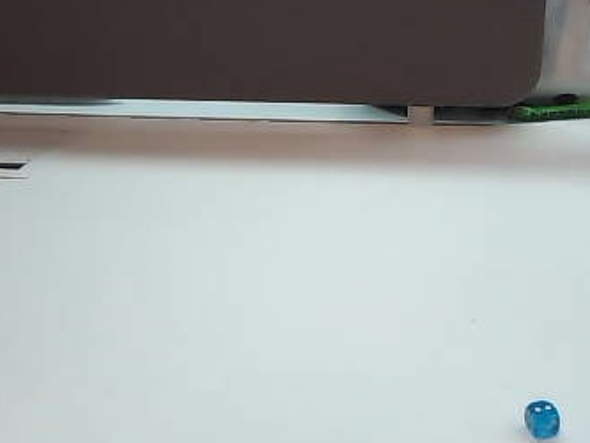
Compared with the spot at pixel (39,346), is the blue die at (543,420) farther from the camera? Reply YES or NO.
NO
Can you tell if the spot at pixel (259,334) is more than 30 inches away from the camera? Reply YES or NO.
NO
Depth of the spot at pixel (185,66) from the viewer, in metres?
0.724 metres
